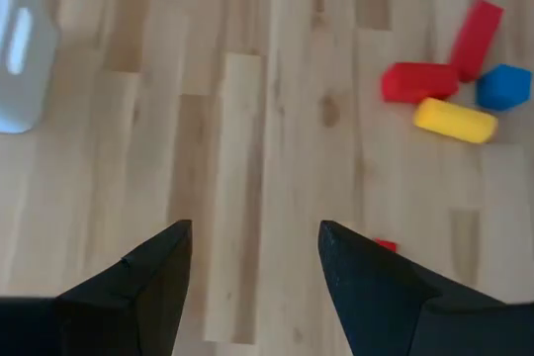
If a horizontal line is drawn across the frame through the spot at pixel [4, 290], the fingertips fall above it.
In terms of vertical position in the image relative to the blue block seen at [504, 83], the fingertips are further down.
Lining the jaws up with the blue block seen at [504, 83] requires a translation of 250mm to the right and 40mm up.
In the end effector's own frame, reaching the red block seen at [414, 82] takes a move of 163mm to the right, 40mm up and 219mm forward.
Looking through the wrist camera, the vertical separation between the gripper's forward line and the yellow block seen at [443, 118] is 9mm up.
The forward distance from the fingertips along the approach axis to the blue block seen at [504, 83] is 221mm.
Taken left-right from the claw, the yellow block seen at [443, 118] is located 189mm to the right.
